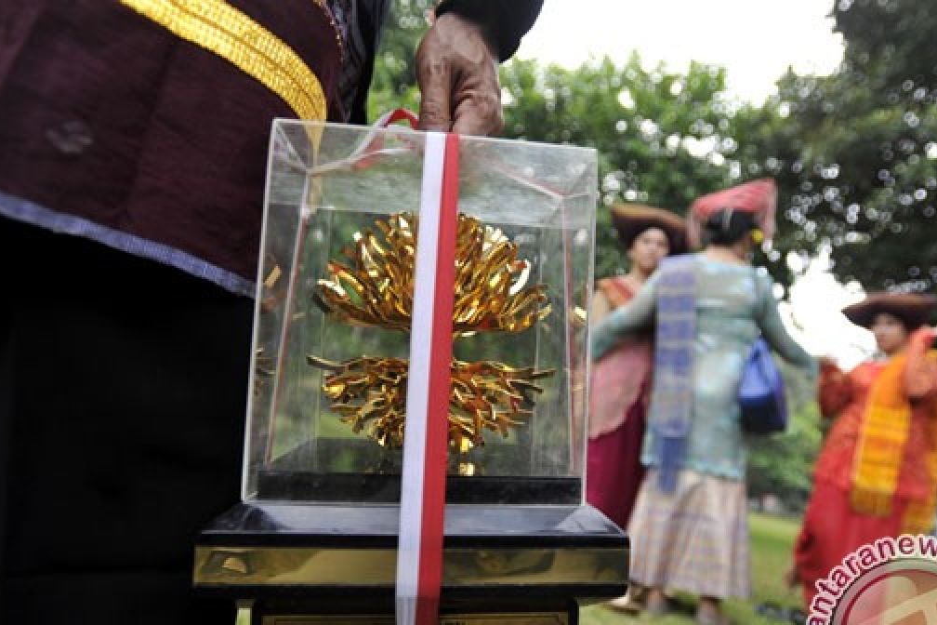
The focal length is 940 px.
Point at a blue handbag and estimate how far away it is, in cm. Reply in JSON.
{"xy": [762, 392], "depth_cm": 349.7}
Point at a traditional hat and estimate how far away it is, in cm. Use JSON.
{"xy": [892, 306], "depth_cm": 432.0}
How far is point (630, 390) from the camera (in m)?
4.159
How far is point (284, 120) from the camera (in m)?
1.266
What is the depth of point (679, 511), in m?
3.677
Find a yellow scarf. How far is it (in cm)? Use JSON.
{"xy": [893, 441], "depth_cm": 395.7}
